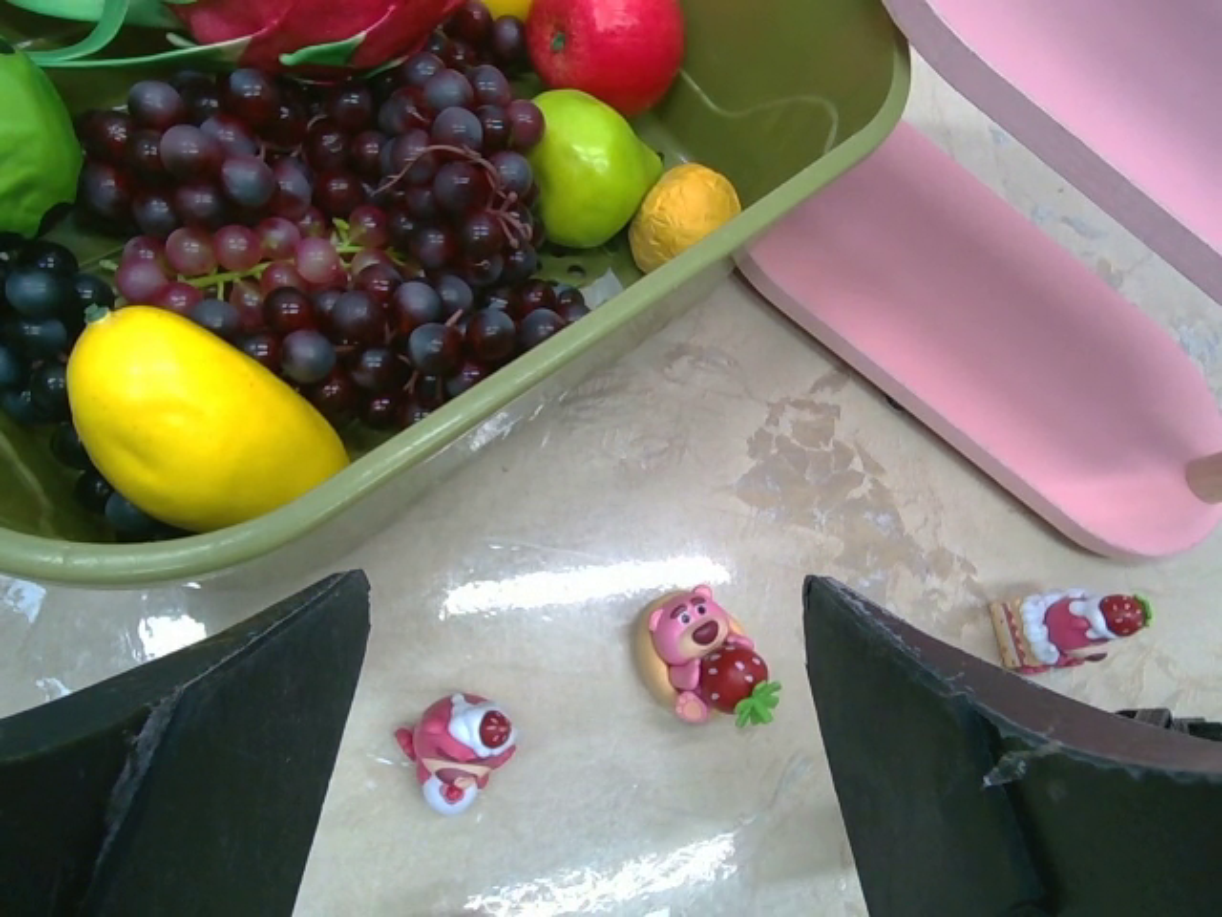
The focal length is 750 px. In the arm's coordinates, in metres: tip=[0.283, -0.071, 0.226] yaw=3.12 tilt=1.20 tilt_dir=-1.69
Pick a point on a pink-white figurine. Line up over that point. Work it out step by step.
Pink-white figurine: pixel (464, 736)
Spot straight below the gripper: (481, 669)
Offset right in the picture: about -0.009 m
Offset up in the picture: about -0.028 m
Picture right, in the arm's axes = (cos(yaw), sin(yaw)) = (cos(3.12), sin(3.12)) = (-1.000, 0.022)
Picture up, in the arm's axes = (-sin(yaw), cos(yaw)) = (-0.022, -1.000)
Move = offset right * picture right + offset up * picture up = -0.009 * (-1.000, 0.022) + (-0.028) * (-0.022, -1.000) = (0.010, 0.028) m
Goal = tip + move = (0.283, -0.071) + (0.010, 0.028) = (0.293, -0.043) m
Length of the move = sqrt(0.010^2 + 0.028^2) = 0.030 m
Lined up already (within 0.02 m)? 0.030 >= 0.02, so no
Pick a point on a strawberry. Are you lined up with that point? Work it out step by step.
Strawberry: pixel (736, 686)
Spot straight below the gripper: (481, 669)
Offset right in the picture: about 0.104 m
Offset up in the picture: about -0.009 m
Picture right, in the arm's axes = (cos(yaw), sin(yaw)) = (cos(3.12), sin(3.12)) = (-1.000, 0.022)
Picture up, in the arm's axes = (-sin(yaw), cos(yaw)) = (-0.022, -1.000)
Move = offset right * picture right + offset up * picture up = 0.104 * (-1.000, 0.022) + (-0.009) * (-0.022, -1.000) = (-0.104, 0.011) m
Goal = tip + move = (0.283, -0.071) + (-0.104, 0.011) = (0.179, -0.060) m
Length of the move = sqrt((-0.104)^2 + 0.011^2) = 0.105 m
Lined up (within 0.02 m)? 0.105 >= 0.02, so no
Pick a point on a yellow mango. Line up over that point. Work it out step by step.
Yellow mango: pixel (197, 434)
Spot straight below the gripper: (481, 669)
Offset right in the picture: about -0.103 m
Offset up in the picture: about 0.062 m
Picture right, in the arm's axes = (cos(yaw), sin(yaw)) = (cos(3.12), sin(3.12)) = (-1.000, 0.022)
Picture up, in the arm's axes = (-sin(yaw), cos(yaw)) = (-0.022, -1.000)
Move = offset right * picture right + offset up * picture up = -0.103 * (-1.000, 0.022) + 0.062 * (-0.022, -1.000) = (0.102, -0.064) m
Goal = tip + move = (0.283, -0.071) + (0.102, -0.064) = (0.385, -0.135) m
Length of the move = sqrt(0.102^2 + (-0.064)^2) = 0.120 m
Lined up already (within 0.02 m)? 0.120 >= 0.02, so no
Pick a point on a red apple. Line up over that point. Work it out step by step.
Red apple: pixel (608, 48)
Spot straight below the gripper: (481, 669)
Offset right in the picture: about 0.033 m
Offset up in the picture: about 0.281 m
Picture right, in the arm's axes = (cos(yaw), sin(yaw)) = (cos(3.12), sin(3.12)) = (-1.000, 0.022)
Picture up, in the arm's axes = (-sin(yaw), cos(yaw)) = (-0.022, -1.000)
Move = offset right * picture right + offset up * picture up = 0.033 * (-1.000, 0.022) + 0.281 * (-0.022, -1.000) = (-0.039, -0.280) m
Goal = tip + move = (0.283, -0.071) + (-0.039, -0.280) = (0.244, -0.351) m
Length of the move = sqrt((-0.039)^2 + (-0.280)^2) = 0.283 m
Lined up already (within 0.02 m)? 0.283 >= 0.02, so no
